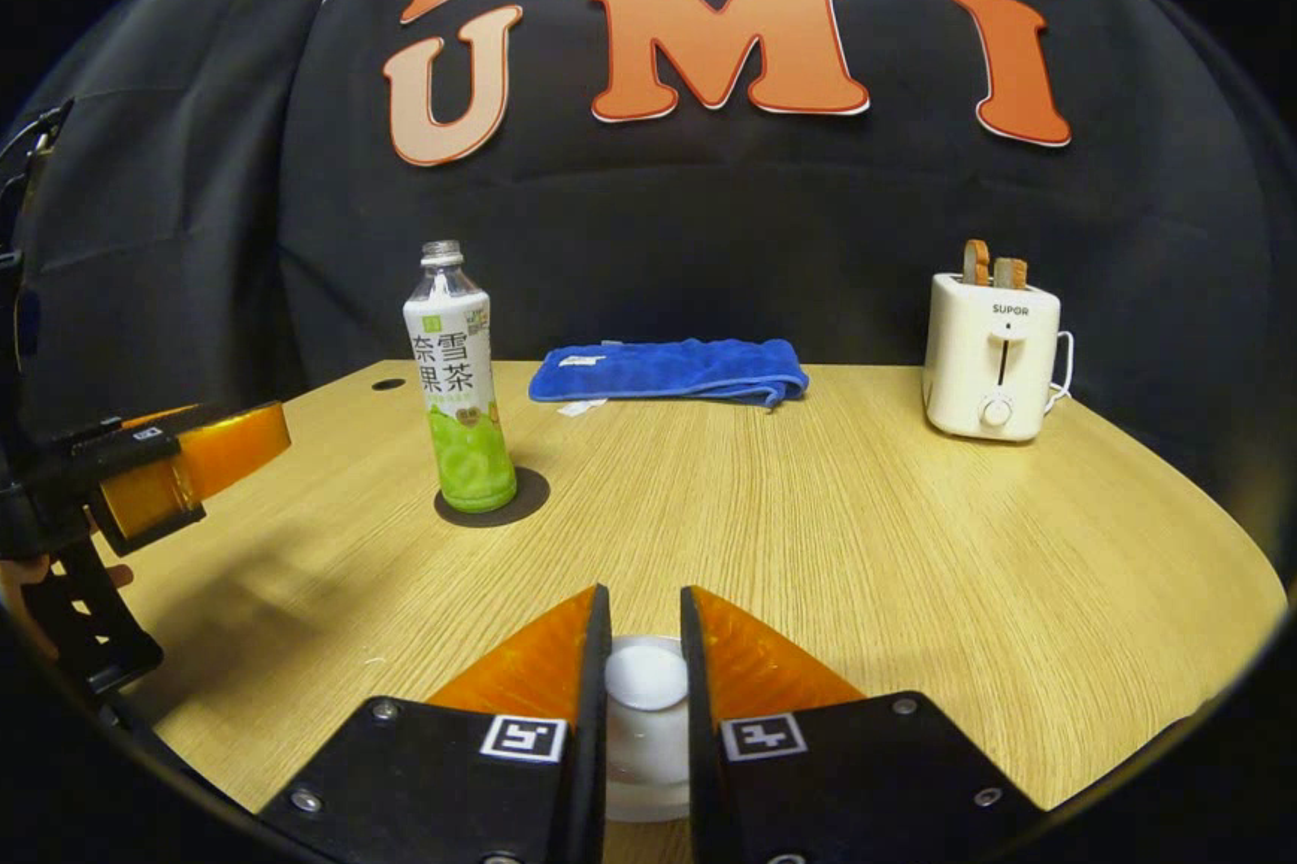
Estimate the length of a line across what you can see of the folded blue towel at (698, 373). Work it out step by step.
Physical span ≈ 36.5 cm
Edge pixels: (536, 373), (805, 373)
Span in pixels = 805 − 536 = 269 px
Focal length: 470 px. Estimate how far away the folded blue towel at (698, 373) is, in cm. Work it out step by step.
Distance = focal length × physical span ÷ span in pixels = 470 × 36.5 ÷ 269 = 63.8 cm
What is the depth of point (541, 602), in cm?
23.6
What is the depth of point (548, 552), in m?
0.284
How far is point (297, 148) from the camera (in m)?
0.683
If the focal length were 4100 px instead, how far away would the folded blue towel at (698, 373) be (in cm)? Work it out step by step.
Distance = focal length × physical span ÷ span in pixels = 4100 × 36.5 ÷ 269 = 556.3 cm
